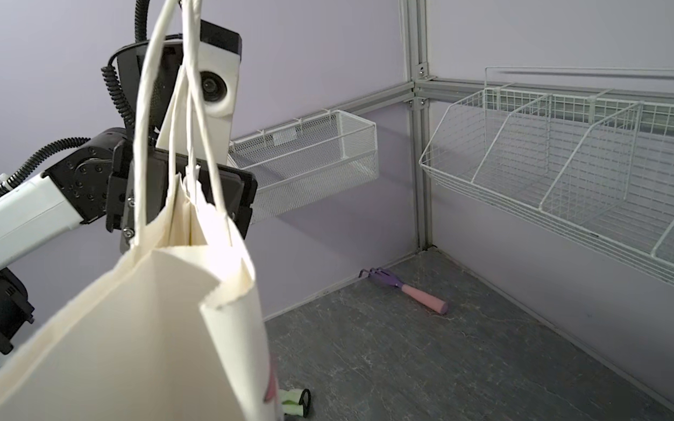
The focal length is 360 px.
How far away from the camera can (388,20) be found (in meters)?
0.80

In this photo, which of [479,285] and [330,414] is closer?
[330,414]

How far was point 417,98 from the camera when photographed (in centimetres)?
86.1

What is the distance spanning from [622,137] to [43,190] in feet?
2.19

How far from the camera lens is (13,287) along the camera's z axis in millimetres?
327

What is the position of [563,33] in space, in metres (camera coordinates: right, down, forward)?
(0.308, -0.229, 0.591)

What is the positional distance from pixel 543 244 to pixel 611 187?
15.9 centimetres

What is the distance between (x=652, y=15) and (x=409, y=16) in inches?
16.07

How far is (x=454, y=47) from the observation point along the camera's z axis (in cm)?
76.8

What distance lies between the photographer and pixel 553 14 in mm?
597

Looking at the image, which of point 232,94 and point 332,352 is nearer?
point 232,94

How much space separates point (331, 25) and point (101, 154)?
1.960 feet

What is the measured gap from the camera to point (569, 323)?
0.71 meters

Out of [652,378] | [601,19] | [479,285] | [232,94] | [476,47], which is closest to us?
[232,94]

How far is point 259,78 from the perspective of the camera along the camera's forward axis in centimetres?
71.1

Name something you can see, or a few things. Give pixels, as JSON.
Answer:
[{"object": "bag", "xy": [116, 397]}]

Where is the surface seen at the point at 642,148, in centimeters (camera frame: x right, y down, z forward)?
(37.2, -6.9, 53.7)

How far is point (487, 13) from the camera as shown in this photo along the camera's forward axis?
0.69 m
